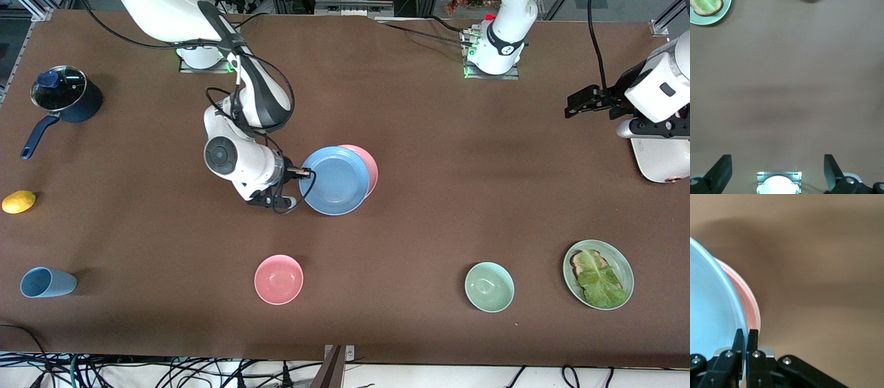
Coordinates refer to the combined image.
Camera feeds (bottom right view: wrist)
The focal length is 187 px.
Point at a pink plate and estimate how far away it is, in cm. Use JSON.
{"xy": [748, 301], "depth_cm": 24.6}
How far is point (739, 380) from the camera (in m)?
0.13
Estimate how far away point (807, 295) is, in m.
0.25
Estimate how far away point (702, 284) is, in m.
0.16
